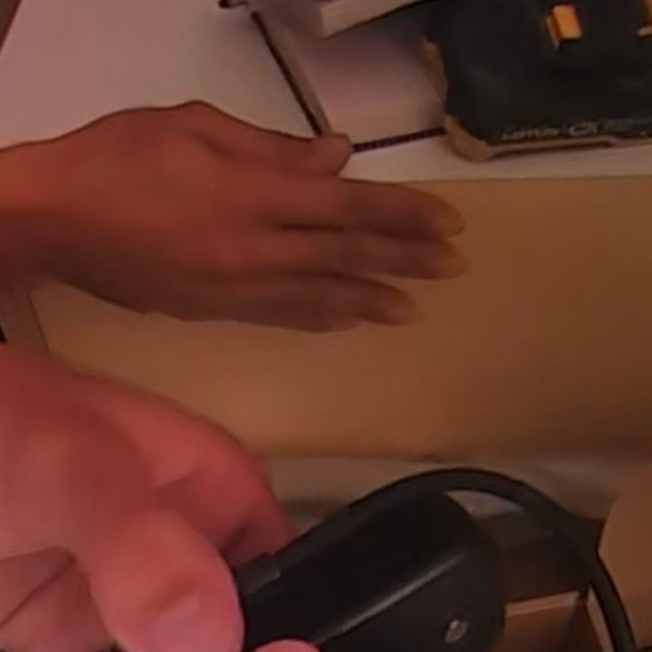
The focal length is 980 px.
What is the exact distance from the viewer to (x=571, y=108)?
420mm

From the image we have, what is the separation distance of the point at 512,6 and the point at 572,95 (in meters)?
0.056

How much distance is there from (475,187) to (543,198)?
0.032m

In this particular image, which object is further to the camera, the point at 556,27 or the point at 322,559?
the point at 556,27

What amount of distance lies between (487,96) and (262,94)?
186mm

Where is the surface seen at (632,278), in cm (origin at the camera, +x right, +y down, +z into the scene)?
(14.8, -2.3, 46.6)

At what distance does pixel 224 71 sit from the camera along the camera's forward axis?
1.868ft

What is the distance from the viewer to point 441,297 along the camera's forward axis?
0.472m

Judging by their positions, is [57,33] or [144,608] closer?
[144,608]

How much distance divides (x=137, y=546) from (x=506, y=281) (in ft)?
1.026

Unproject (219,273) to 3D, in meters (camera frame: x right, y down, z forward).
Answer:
(-0.044, -0.022, 0.416)

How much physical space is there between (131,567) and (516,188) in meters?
0.296

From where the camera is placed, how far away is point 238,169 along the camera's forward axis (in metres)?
0.410

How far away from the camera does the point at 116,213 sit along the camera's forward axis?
402 mm

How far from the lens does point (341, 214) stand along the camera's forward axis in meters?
0.423

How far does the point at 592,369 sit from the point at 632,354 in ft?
0.072

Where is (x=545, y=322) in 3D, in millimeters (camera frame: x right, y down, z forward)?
(110, -2, 486)

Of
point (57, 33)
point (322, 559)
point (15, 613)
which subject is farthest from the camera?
point (57, 33)

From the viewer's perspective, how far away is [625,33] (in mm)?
417

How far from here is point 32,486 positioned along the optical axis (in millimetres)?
196

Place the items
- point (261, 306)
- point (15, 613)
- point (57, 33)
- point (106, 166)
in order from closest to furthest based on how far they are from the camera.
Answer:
point (15, 613)
point (106, 166)
point (261, 306)
point (57, 33)

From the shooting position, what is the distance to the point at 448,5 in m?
0.438

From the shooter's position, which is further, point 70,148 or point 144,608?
point 70,148
